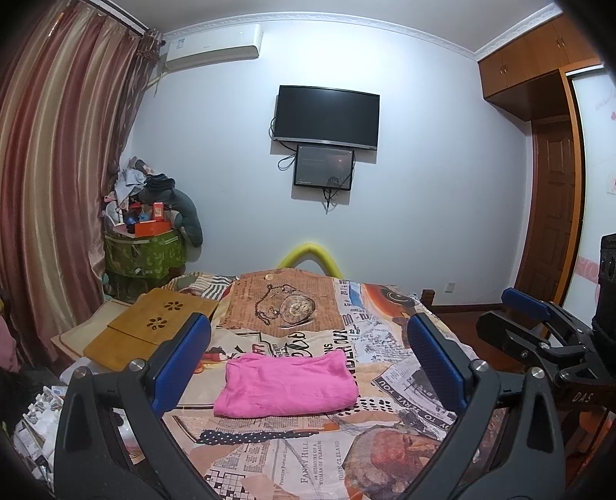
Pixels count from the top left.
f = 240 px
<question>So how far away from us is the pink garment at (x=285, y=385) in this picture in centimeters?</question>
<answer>~41 centimetres.</answer>
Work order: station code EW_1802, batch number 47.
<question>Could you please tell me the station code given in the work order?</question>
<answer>The station code is EW_1802.</answer>
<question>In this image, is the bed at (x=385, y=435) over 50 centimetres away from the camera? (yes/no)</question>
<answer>No.</answer>
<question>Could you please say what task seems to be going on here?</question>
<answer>The gripper arms seem to be folding a pink piece of cloth.</answer>
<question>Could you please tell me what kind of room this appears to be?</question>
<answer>A bedroom</answer>
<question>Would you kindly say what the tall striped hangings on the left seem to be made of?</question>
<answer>They seem to be made of fabric.</answer>
